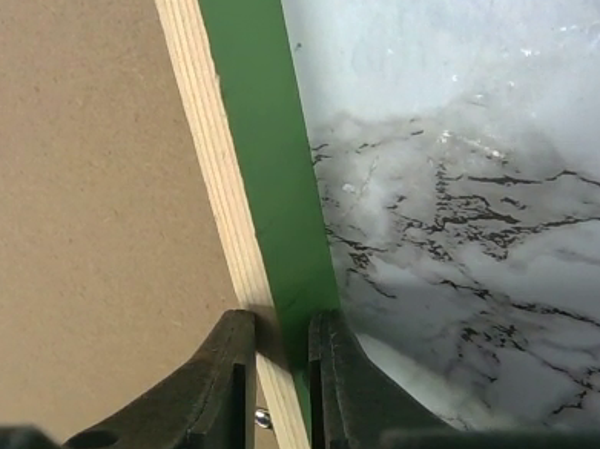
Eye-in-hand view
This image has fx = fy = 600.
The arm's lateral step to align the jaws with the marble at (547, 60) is 0.04 m to the right.
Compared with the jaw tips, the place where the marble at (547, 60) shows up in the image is higher.
